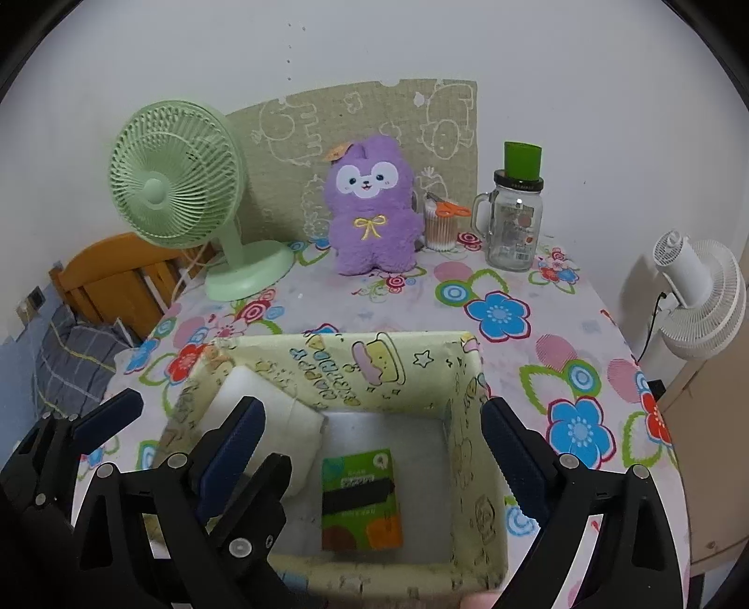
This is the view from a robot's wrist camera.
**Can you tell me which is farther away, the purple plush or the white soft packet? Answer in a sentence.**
The purple plush is more distant.

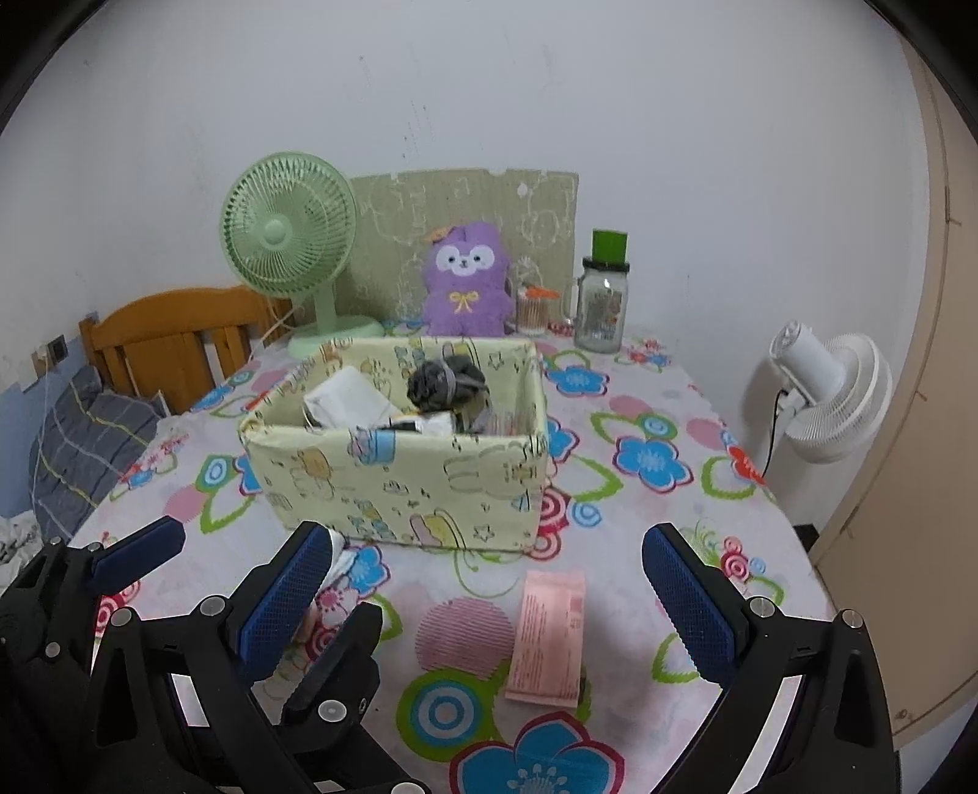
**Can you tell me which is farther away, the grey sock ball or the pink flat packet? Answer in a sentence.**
The grey sock ball is more distant.

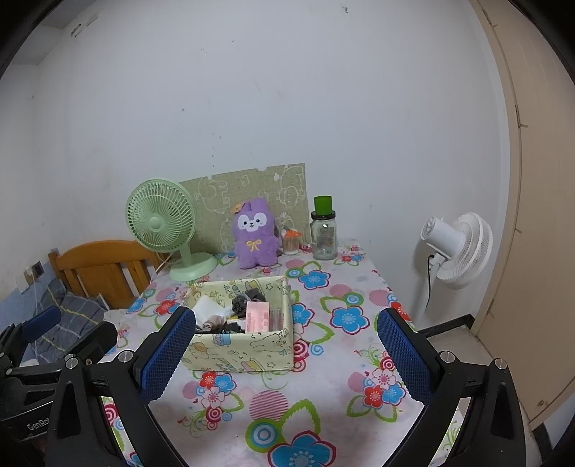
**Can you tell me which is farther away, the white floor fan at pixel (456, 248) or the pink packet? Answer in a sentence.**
The white floor fan is more distant.

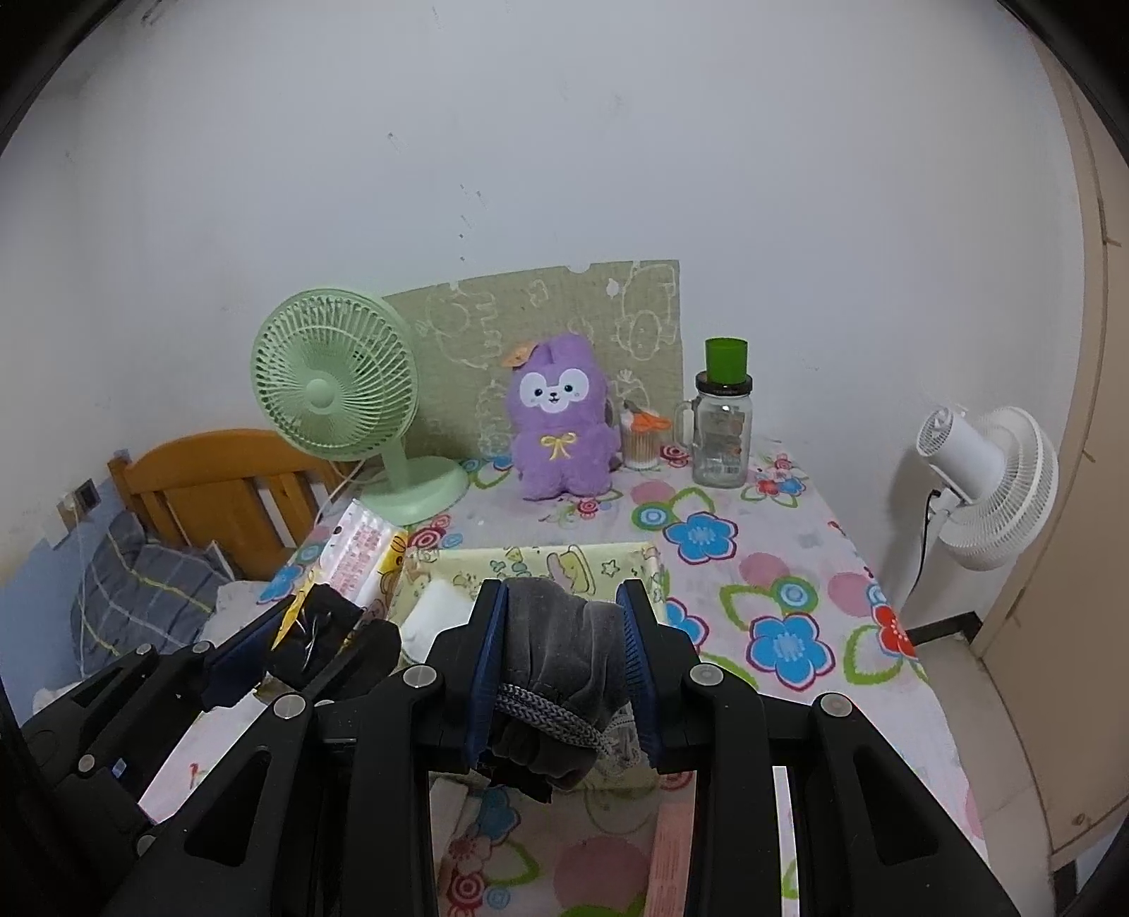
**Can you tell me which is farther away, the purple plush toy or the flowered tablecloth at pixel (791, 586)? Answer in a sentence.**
The purple plush toy is more distant.

